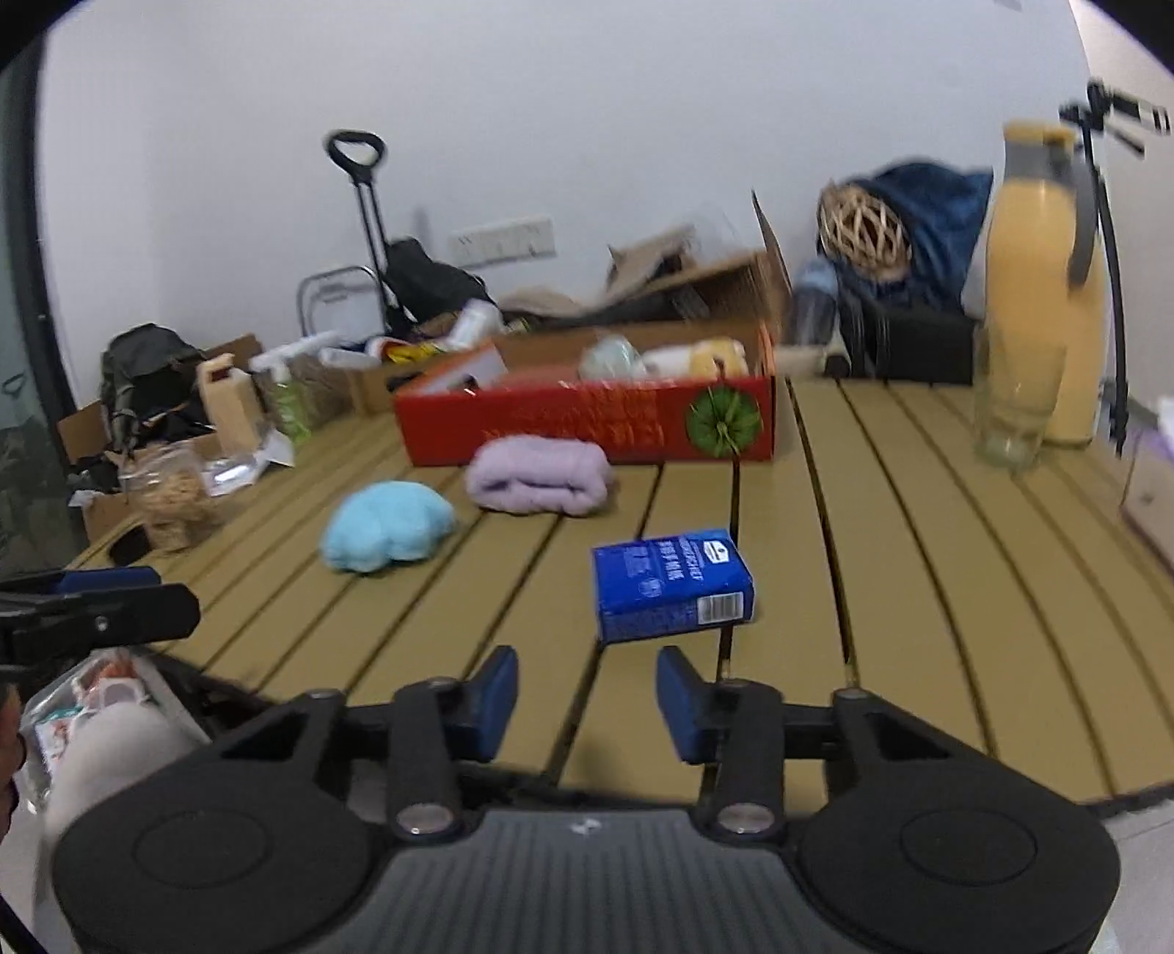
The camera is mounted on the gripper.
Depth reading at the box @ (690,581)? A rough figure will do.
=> Around 25 cm
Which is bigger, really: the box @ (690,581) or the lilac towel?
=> The lilac towel
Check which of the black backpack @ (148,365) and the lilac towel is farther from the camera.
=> The black backpack
